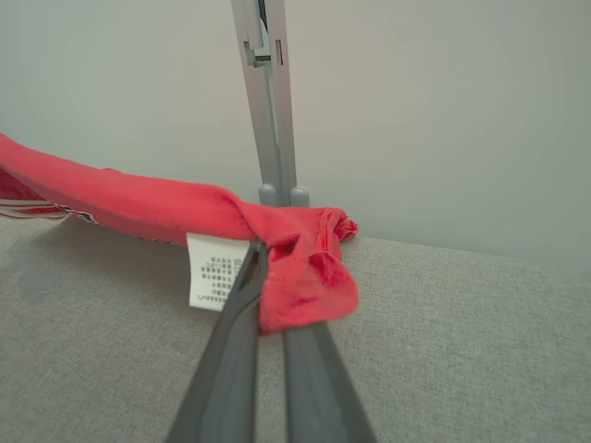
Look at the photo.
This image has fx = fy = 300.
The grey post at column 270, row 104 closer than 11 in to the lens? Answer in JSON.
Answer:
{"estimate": false}
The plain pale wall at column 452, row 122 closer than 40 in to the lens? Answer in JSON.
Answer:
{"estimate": true}
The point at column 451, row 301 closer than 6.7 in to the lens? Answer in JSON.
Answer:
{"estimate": false}
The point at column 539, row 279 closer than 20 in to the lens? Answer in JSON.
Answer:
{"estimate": true}
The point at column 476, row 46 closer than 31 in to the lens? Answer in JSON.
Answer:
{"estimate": true}
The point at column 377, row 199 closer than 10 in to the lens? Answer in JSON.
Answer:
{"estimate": false}
